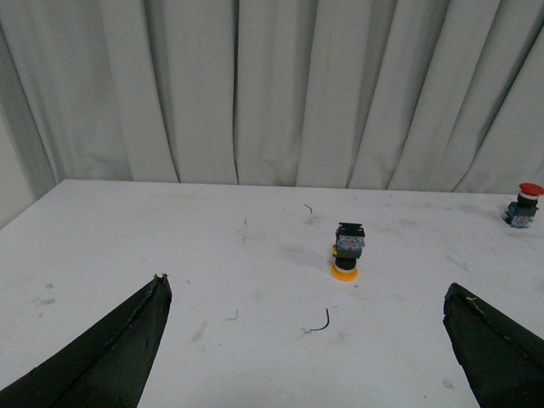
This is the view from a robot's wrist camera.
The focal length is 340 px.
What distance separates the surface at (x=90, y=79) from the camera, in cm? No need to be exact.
57 centimeters

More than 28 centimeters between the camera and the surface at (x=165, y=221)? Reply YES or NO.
YES

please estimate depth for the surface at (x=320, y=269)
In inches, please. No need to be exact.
19 inches

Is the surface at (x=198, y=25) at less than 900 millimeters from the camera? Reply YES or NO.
YES

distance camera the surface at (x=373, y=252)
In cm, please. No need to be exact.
53 centimeters

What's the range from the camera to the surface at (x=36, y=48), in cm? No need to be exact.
54 centimeters

